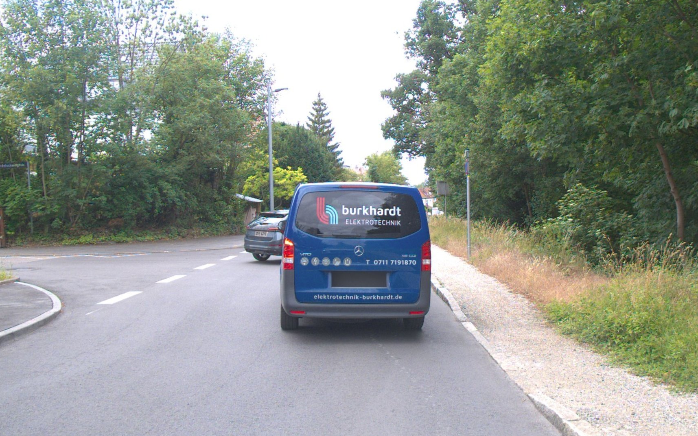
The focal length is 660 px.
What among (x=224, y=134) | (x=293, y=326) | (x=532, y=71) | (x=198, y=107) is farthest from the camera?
(x=224, y=134)

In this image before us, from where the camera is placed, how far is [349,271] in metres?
7.64

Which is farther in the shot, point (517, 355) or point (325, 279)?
point (325, 279)

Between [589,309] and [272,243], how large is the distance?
10.8 m

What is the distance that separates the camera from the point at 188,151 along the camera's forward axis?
3063 cm

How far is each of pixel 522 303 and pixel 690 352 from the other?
4.37 meters

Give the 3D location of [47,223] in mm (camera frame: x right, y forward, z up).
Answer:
(-11373, 25247, -214)

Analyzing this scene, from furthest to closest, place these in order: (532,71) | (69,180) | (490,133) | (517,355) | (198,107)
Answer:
(198,107) > (69,180) > (490,133) > (532,71) > (517,355)

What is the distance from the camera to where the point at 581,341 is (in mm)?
7526

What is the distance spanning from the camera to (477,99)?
2503cm

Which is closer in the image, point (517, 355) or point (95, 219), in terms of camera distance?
point (517, 355)

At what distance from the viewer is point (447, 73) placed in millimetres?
26765

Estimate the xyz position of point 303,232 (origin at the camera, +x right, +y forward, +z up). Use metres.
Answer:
(-0.52, 7.60, -0.16)

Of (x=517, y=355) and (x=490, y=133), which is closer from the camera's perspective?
(x=517, y=355)

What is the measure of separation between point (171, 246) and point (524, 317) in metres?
18.6

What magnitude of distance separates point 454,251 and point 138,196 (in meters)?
13.6

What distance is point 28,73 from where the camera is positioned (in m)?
22.6

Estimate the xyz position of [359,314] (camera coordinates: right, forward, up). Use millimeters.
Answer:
(122, 7565, -1054)

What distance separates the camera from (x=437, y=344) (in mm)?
7695

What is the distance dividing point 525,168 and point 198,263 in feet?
36.6

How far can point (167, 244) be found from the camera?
26.3 m

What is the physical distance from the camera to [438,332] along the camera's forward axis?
8235mm

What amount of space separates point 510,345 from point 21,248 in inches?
854
